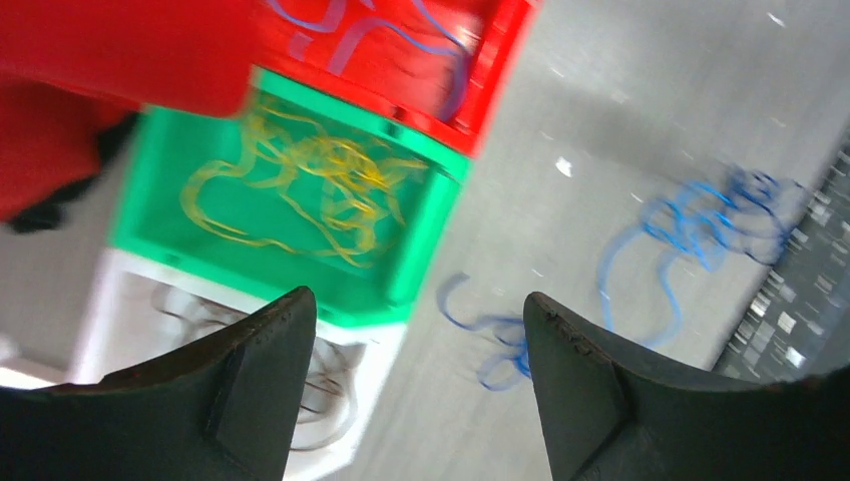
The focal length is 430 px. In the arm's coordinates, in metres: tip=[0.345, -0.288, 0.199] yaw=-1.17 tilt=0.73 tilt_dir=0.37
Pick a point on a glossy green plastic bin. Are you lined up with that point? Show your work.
Glossy green plastic bin: pixel (364, 295)
Where the gripper would land if lowered vertically: (414, 240)
Offset right in the picture ≈ -0.033 m
Offset up in the picture ≈ -0.038 m
Picture right, in the arm's axes = (cos(yaw), sin(yaw)) = (cos(-1.17), sin(-1.17)) = (0.390, -0.921)
Picture up, in the arm's axes = (-sin(yaw), cos(yaw)) = (0.921, 0.390)
Move = offset right × picture right + offset up × picture up = -0.033 × (0.390, -0.921) + (-0.038) × (0.921, 0.390) = (-0.048, 0.016) m
Target = tip + move = (0.345, -0.288) + (-0.048, 0.016) = (0.297, -0.272) m
Length of the move = √((-0.048)² + 0.016²) = 0.051 m
Lined up (within 0.02 m)? 0.051 ≥ 0.02, so no
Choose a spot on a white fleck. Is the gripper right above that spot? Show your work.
White fleck: pixel (564, 165)
Where the gripper would land if lowered vertically: (414, 240)
Offset right in the picture ≈ 0.112 m
Offset up in the picture ≈ 0.050 m
Picture right, in the arm's axes = (cos(yaw), sin(yaw)) = (cos(-1.17), sin(-1.17)) = (0.390, -0.921)
Picture up, in the arm's axes = (-sin(yaw), cos(yaw)) = (0.921, 0.390)
Move = offset right × picture right + offset up × picture up = 0.112 × (0.390, -0.921) + 0.050 × (0.921, 0.390) = (0.090, -0.084) m
Target = tip + move = (0.345, -0.288) + (0.090, -0.084) = (0.435, -0.372) m
Length of the move = √(0.090² + (-0.084)²) = 0.123 m
Lined up (within 0.02 m)? 0.123 ≥ 0.02, so no
